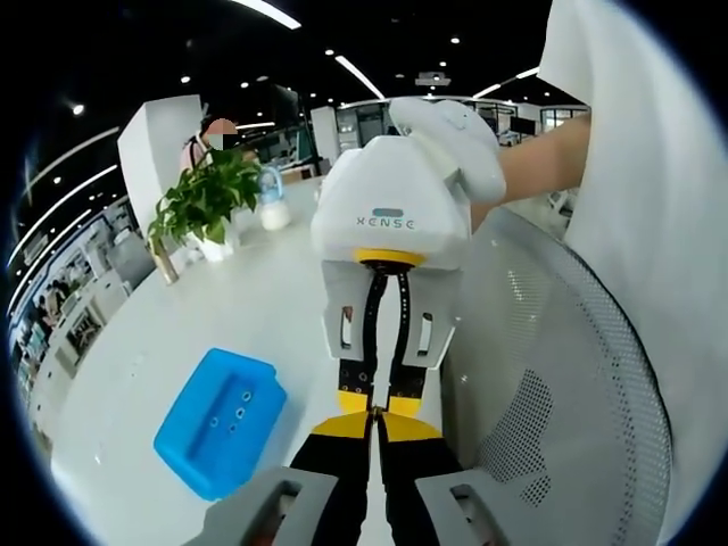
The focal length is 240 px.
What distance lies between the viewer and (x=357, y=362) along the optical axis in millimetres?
155

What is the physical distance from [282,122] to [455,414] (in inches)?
78.68

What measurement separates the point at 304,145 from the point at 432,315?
78.53 inches

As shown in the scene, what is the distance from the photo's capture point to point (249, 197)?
0.59 m

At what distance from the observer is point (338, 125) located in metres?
5.06

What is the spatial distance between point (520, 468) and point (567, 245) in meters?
0.20

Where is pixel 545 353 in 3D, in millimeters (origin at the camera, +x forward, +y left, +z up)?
(174, -150, -52)

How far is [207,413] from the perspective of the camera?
22.5 cm

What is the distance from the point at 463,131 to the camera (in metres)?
0.07

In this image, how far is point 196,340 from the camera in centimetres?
35.4

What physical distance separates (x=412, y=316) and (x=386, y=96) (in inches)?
246.21

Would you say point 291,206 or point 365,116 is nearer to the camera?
point 291,206

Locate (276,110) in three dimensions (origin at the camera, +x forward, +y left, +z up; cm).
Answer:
(122.6, 73.0, 132.9)

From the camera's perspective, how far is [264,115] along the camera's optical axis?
359.5 centimetres

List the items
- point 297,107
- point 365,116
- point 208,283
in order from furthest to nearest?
point 365,116, point 297,107, point 208,283

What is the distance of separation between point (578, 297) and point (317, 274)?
42.8 cm

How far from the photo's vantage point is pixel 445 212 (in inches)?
3.08

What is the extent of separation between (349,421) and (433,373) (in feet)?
0.60

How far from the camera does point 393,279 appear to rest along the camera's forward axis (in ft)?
1.35

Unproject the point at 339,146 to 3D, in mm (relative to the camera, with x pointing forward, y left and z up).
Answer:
(5398, 1033, 3957)

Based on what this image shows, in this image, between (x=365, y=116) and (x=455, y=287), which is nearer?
(x=455, y=287)

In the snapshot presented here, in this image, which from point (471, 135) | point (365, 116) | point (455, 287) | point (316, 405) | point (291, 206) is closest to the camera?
point (471, 135)

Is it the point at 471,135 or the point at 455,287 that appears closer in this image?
the point at 471,135
